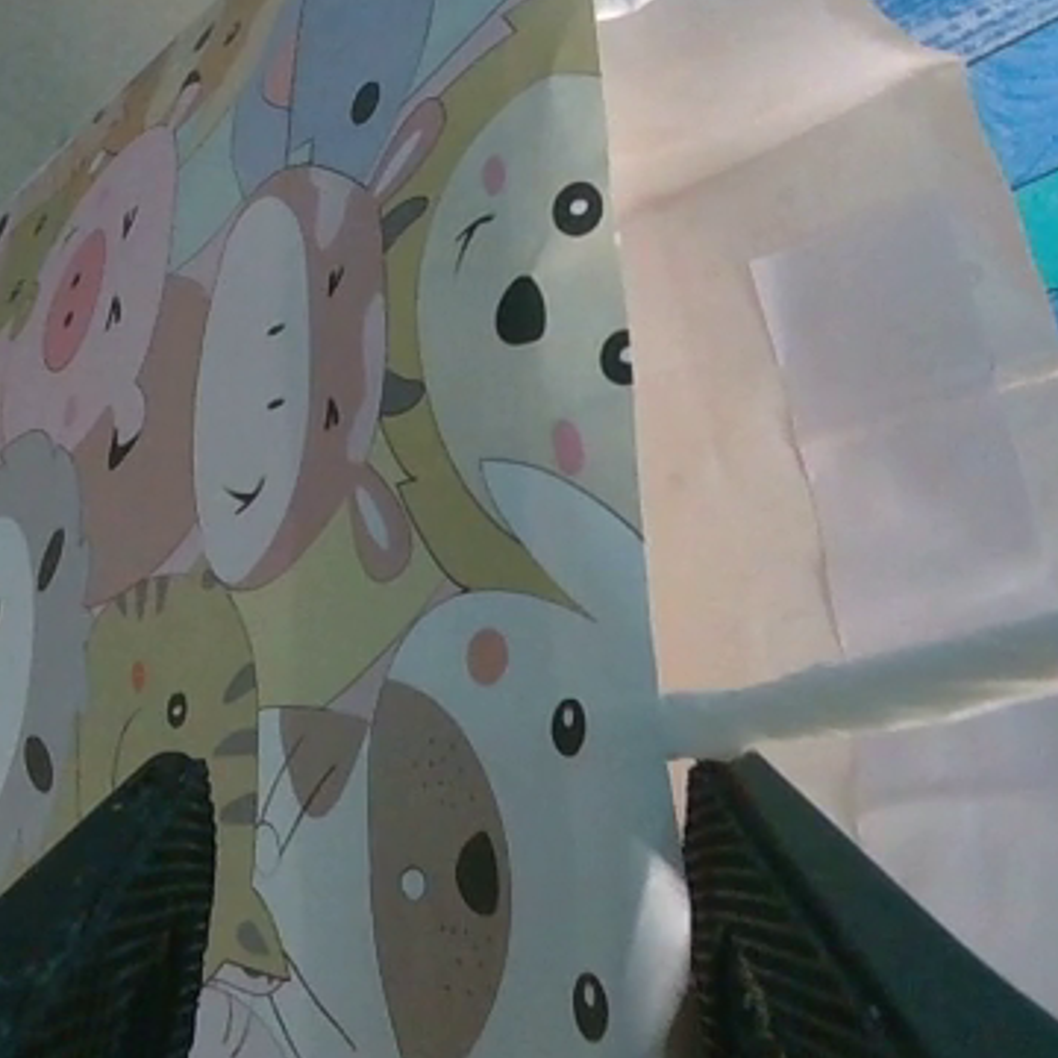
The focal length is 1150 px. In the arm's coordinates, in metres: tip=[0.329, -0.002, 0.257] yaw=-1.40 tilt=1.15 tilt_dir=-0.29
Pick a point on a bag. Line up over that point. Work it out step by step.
Bag: pixel (245, 465)
Where the gripper would land: (451, 805)
Gap right in the image: about 0.002 m
Gap up in the image: about 0.044 m
Image right, in the arm's axes = (cos(yaw), sin(yaw)) = (cos(-1.40), sin(-1.40)) = (0.170, -0.985)
Image up, in the arm's axes = (-sin(yaw), cos(yaw)) = (0.985, 0.170)
Move = gap right * image right + gap up * image up = 0.002 * (0.170, -0.985) + 0.044 * (0.985, 0.170) = (0.044, 0.006) m
New position = tip + move = (0.329, -0.002) + (0.044, 0.006) = (0.373, 0.004) m
Length of the move = sqrt(0.044^2 + 0.006^2) = 0.044 m
Lined up before the move (within 0.02 m)? 0.044 >= 0.02, so no
